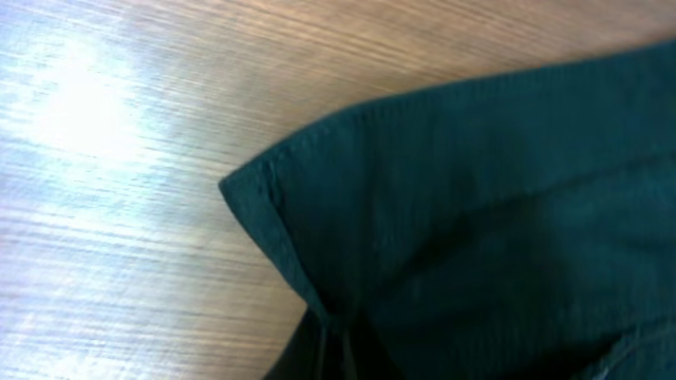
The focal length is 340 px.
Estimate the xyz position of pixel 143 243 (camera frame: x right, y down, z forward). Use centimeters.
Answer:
(-5.3, 1.4, 9.3)

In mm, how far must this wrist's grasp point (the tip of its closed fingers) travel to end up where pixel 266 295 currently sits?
20

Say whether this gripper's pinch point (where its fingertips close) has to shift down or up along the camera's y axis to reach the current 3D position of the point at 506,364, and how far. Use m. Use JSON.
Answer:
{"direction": "down", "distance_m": 0.025}

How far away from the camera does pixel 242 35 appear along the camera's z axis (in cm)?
9.7

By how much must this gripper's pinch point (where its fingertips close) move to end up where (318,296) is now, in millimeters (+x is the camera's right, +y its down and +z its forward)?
(-5, -3, 4)

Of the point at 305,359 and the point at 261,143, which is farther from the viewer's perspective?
the point at 261,143

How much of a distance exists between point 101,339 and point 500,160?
128 mm

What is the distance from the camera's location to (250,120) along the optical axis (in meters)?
0.098

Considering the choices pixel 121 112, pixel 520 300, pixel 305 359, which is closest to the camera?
pixel 305 359

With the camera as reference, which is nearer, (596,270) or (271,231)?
(271,231)

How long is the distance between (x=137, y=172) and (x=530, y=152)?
0.395 ft

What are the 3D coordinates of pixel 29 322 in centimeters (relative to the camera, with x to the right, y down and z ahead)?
(-8.0, 3.4, 8.8)

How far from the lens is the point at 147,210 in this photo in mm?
93

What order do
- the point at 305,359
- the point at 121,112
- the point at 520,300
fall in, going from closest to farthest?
the point at 305,359 → the point at 121,112 → the point at 520,300

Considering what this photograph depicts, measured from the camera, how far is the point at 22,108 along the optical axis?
8.7cm

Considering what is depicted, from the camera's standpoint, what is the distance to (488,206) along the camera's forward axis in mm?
112

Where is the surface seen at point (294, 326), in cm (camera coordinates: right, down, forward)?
(-1.3, 4.0, 10.1)

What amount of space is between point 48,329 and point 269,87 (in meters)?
0.088

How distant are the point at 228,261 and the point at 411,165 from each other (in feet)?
0.199

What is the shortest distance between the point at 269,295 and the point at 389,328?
0.126ft

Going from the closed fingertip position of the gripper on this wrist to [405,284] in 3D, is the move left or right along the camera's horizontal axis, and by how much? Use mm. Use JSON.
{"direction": "right", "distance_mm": 22}

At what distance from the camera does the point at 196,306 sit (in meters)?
0.096

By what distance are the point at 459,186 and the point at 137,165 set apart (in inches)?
3.73

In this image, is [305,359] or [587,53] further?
[587,53]

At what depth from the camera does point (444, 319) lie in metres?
0.109

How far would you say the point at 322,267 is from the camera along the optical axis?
0.325ft

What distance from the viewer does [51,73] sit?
8.8cm
